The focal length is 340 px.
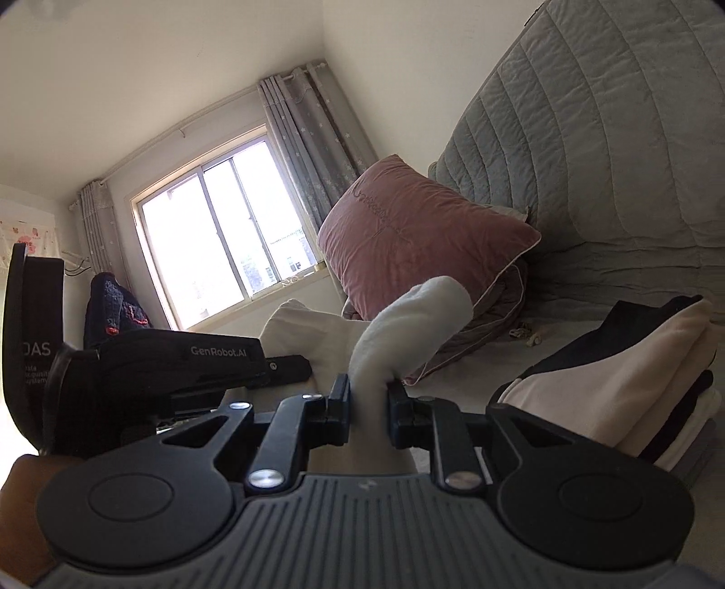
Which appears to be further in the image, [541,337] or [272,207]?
[272,207]

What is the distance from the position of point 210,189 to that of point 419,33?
222.7 cm

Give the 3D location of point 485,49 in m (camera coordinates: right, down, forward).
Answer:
(0.370, -0.775, 0.778)

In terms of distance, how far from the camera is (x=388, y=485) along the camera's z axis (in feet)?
0.182

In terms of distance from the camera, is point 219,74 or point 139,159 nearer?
point 219,74

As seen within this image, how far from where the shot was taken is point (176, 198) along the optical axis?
2582 millimetres

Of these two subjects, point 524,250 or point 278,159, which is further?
point 278,159

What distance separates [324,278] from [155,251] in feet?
5.160

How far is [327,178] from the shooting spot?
7.812ft

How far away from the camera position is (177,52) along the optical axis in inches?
59.13

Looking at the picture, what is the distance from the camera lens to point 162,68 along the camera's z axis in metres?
1.562

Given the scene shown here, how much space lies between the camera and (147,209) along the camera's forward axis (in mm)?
2550

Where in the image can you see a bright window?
(226, 244)

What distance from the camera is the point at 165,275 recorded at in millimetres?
2567

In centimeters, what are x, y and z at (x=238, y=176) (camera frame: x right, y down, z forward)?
(-109.8, -106.8, 262.7)

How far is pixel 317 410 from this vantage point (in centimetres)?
9.7

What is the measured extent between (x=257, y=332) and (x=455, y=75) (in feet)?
7.183

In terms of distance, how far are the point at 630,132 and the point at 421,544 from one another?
63.8cm

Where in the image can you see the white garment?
(417, 312)
